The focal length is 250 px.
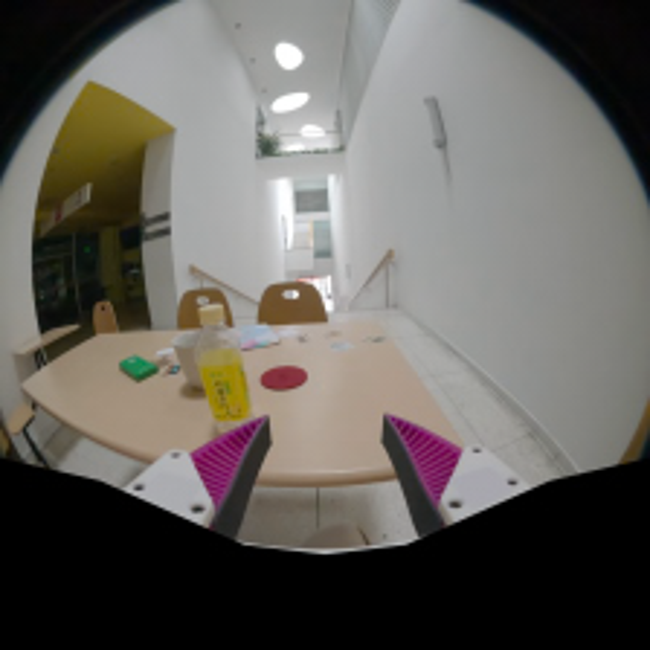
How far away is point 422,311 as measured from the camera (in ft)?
9.59

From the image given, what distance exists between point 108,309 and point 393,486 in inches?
80.46

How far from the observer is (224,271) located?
13.914ft

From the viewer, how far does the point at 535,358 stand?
111.5 centimetres

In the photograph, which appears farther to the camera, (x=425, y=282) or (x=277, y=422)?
(x=425, y=282)

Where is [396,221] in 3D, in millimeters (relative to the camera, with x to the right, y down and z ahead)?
(983, -1420, 3244)

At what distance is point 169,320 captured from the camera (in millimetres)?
3168

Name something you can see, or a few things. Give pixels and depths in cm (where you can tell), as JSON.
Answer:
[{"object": "light wooden table", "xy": [320, 422], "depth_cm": 33.5}, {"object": "corridor", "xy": [309, 233]}, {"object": "yellow container", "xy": [224, 381], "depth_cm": 28.8}]

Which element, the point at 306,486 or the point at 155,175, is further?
the point at 155,175

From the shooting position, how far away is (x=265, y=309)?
1.24 metres

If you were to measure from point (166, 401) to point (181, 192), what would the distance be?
3.61 meters

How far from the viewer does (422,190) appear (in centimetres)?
232.6

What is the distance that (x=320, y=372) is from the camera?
0.48 meters

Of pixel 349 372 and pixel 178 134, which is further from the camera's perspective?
pixel 178 134

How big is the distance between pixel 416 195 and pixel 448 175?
74.8 cm

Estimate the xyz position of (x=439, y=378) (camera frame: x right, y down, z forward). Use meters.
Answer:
(0.907, 0.434, 1.845)

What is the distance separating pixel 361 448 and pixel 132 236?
267.14 inches

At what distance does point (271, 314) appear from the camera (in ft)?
4.05
